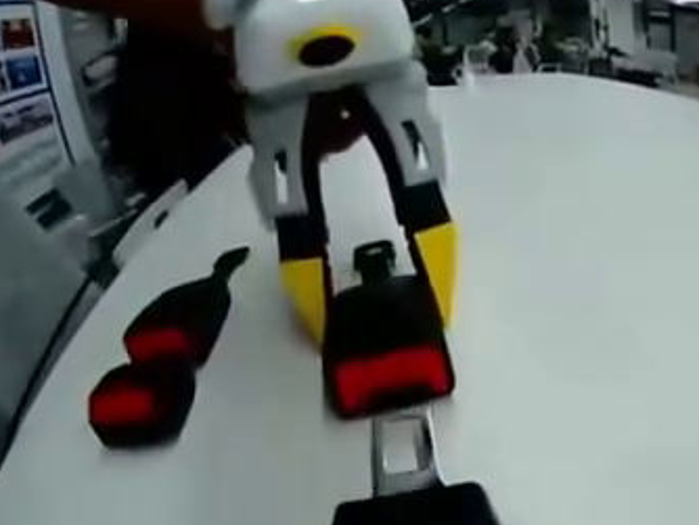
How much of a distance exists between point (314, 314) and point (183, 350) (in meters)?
0.08

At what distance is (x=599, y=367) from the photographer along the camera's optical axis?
16.5 centimetres

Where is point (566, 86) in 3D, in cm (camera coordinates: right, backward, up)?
(57.0, -107.0, 52.6)

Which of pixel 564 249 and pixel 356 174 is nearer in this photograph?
pixel 564 249

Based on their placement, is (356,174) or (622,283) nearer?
(622,283)

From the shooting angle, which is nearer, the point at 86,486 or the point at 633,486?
the point at 633,486

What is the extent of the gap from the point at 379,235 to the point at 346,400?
0.19 meters

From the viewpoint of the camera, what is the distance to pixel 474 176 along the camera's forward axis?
0.42 metres

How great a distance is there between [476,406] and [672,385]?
87mm

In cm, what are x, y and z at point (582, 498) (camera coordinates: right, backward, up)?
(7.6, -11.4, -7.5)

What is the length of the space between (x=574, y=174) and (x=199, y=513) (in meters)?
0.41

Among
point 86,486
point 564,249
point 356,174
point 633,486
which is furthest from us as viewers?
point 356,174

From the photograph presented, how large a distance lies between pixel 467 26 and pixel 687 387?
649.1 centimetres

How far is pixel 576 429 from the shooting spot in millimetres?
140

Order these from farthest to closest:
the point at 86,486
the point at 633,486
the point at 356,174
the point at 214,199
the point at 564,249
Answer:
the point at 214,199, the point at 356,174, the point at 564,249, the point at 86,486, the point at 633,486

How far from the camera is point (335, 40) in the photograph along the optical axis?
0.512ft

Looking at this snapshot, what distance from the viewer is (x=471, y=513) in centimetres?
10.3

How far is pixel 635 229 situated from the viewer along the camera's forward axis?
0.27m

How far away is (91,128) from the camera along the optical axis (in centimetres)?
209.1

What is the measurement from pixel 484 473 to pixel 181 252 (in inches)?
14.67

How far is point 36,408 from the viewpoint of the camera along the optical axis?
25.0 cm

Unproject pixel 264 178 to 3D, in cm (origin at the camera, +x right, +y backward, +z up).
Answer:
(-4.0, -20.7, 4.1)

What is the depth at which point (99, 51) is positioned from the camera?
2.00 m
